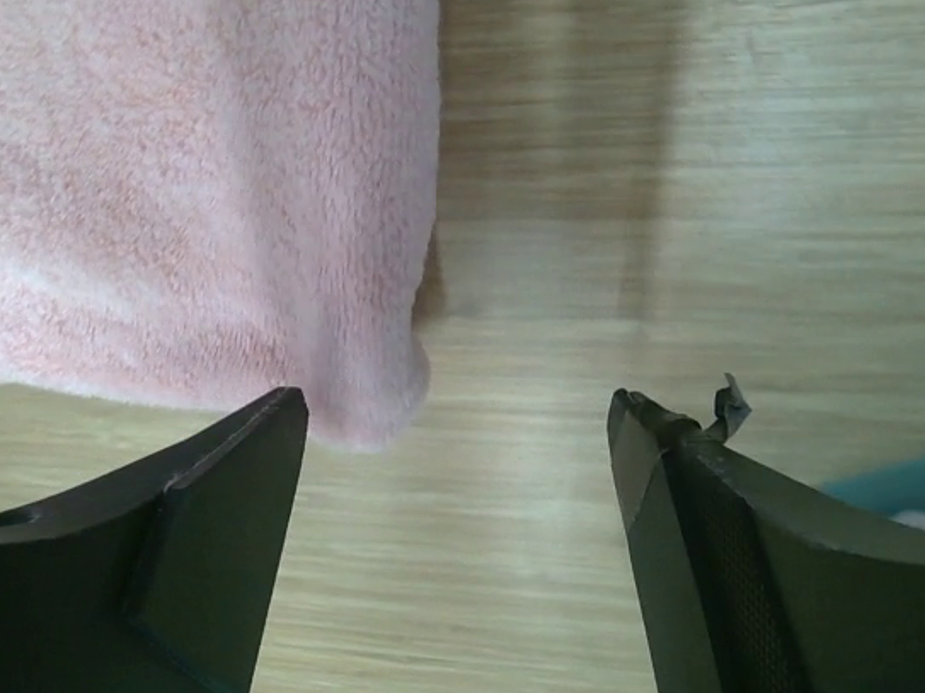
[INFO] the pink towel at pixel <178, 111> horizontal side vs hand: left
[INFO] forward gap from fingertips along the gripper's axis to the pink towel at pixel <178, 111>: 3.2 cm
